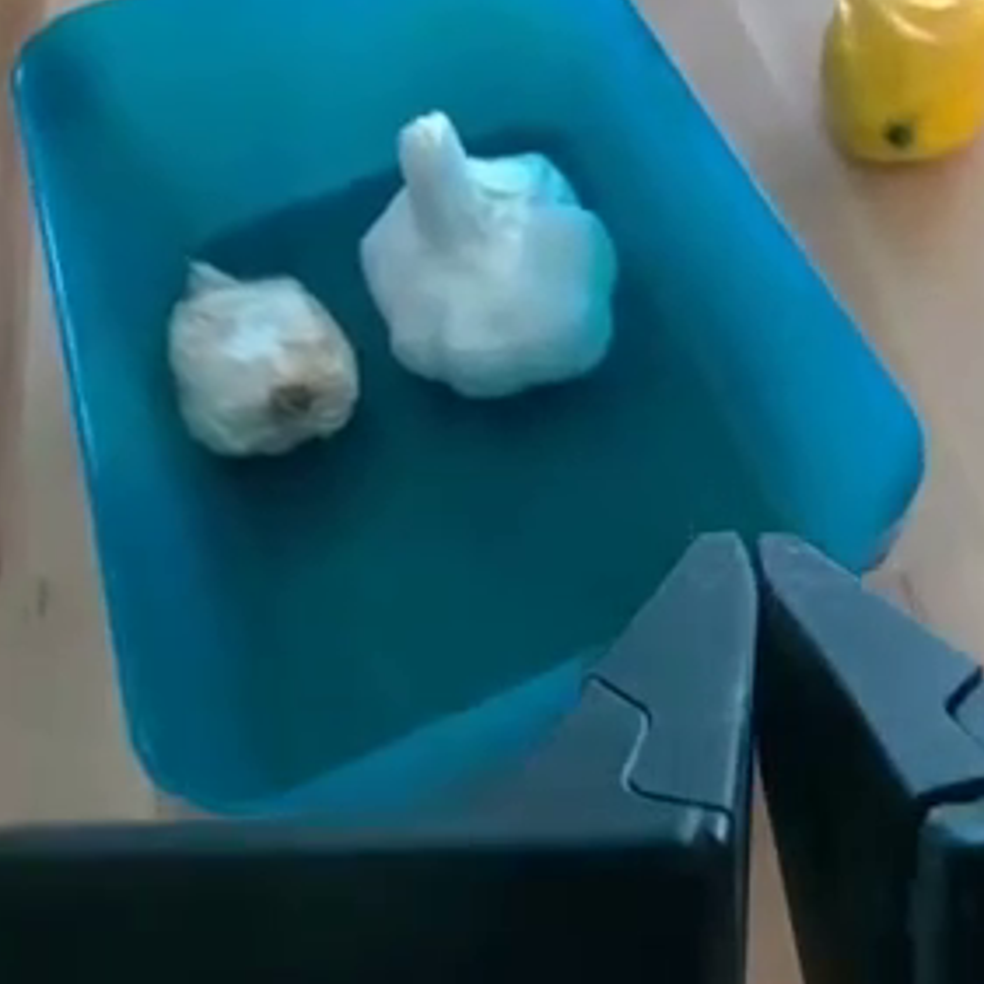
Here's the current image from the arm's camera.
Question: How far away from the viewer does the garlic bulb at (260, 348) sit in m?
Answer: 0.229

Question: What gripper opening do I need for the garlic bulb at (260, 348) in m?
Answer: 0.036

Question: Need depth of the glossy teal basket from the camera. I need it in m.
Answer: 0.239

